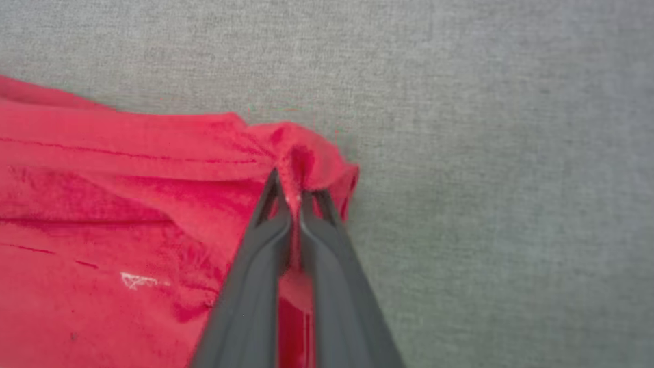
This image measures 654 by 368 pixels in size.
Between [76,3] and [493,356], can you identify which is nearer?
[493,356]

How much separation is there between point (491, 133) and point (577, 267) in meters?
0.059

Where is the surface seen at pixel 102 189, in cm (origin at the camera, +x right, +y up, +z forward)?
(-11.4, -0.3, 15.9)

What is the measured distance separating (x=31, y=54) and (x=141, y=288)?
0.153 metres

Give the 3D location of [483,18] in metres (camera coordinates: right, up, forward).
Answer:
(0.068, 0.072, 0.147)

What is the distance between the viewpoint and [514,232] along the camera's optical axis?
14.0cm

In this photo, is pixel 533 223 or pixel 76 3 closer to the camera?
pixel 533 223

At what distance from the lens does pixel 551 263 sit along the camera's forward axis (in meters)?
0.138

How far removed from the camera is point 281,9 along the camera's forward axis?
157 mm

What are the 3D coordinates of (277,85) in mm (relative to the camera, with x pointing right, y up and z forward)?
(-23, 46, 152)

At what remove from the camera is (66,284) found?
16.2 centimetres

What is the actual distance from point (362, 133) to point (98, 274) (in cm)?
14.8

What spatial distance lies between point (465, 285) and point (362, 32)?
4.56 inches

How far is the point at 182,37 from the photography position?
0.527ft

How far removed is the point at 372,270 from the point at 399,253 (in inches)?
0.52

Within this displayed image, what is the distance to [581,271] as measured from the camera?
137 mm

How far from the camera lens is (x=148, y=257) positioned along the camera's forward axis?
158 mm

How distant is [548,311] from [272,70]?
0.150m

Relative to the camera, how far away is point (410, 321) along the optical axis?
142 mm

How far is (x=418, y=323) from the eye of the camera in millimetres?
142
